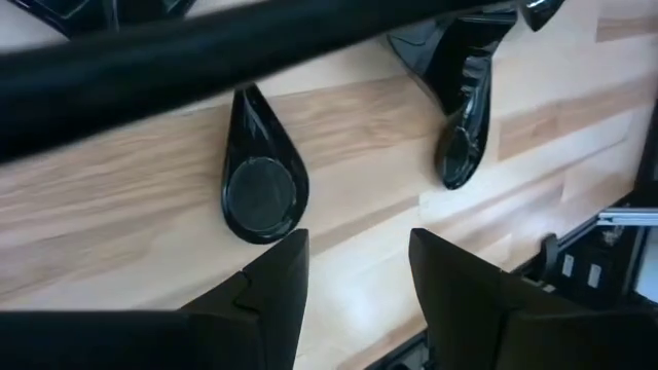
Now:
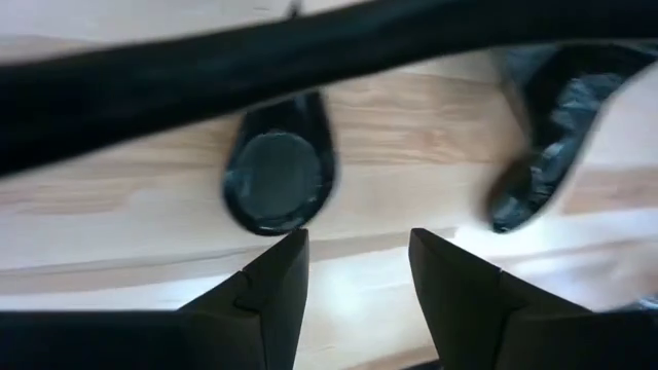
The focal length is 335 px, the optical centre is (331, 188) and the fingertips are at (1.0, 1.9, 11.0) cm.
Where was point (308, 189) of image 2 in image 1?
[289, 196]
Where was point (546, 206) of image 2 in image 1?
[483, 156]
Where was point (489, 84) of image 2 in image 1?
[401, 76]
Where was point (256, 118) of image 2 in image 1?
[234, 153]
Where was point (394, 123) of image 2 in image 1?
[338, 127]
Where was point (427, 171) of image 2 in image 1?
[378, 155]
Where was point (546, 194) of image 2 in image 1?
[477, 147]
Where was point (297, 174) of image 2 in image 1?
[277, 186]
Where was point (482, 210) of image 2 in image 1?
[433, 174]
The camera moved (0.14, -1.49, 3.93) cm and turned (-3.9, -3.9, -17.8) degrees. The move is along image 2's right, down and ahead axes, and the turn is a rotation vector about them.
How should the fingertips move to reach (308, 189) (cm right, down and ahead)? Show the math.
In image 1: (289, 196)
Lens distortion: small
With the camera's turn undone = (289, 196) rotated by (3.9, 3.9, 17.8) degrees = (315, 164)
Shift in y = 164 - 189 = -25 px
Pixels from centre = 164 - 188 = -24 px
Depth = (focal length * move down - pixels from centre * move ahead) / shift = (335 * (-1.49) - (-24) * 3.93) / (-25) = (-499.15 - (-94.32)) / (-25) = -404.83 / (-25) = 16.2 cm
Right of the camera = (x - centre x) * depth / focal length = (308 - 331) * 16.2 / 335 = -1.1 cm
Down from the camera = (y - centre y) * depth / focal length = (189 - 188) * 16.2 / 335 = 0.0 cm
Offset = (right, down, depth) - fingertips = (-1.1, 0.0, 16.2) - (1.0, 1.9, 11.0) = (-2.1, -1.9, 5.2) cm
Between the fingers? no
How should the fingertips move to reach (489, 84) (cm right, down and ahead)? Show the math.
In image 1: (401, 76)
Lens distortion: small
With the camera's turn undone = (401, 76) rotated by (3.9, 3.9, 17.8) degrees = (463, 80)
Shift in x = 463 - 489 = -26 px
Pixels from centre = 463 - 331 = 132 px
Depth = (focal length * move right - pixels from centre * move ahead) / shift = (335 * 0.14 - 132 * 3.93) / (-26) = (46.9 - 518.76) / (-26) = -471.86 / (-26) = 18.1 cm
Right of the camera = (x - centre x) * depth / focal length = (489 - 331) * 18.1 / 335 = 8.5 cm
Down from the camera = (y - centre y) * depth / focal length = (84 - 188) * 18.1 / 335 = -5.6 cm
Offset = (right, down, depth) - fingertips = (8.5, -5.6, 18.1) - (1.0, 1.9, 11.0) = (7.5, -7.5, 7.1) cm
Between the fingers? no
